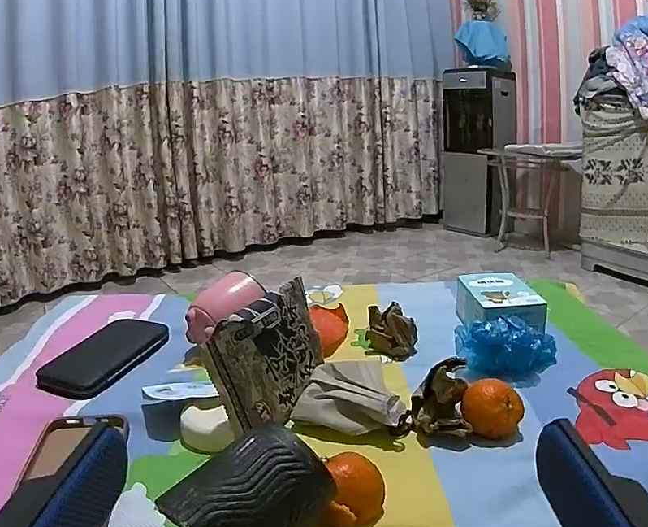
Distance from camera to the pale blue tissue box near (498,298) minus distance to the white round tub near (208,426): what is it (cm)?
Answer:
14.2 centimeters
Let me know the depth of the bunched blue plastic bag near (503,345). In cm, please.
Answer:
41.4 centimeters
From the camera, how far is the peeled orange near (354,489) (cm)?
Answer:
26.2 centimeters
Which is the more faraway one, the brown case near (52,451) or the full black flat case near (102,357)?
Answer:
The full black flat case
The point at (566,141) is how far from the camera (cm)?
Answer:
265.9 centimeters
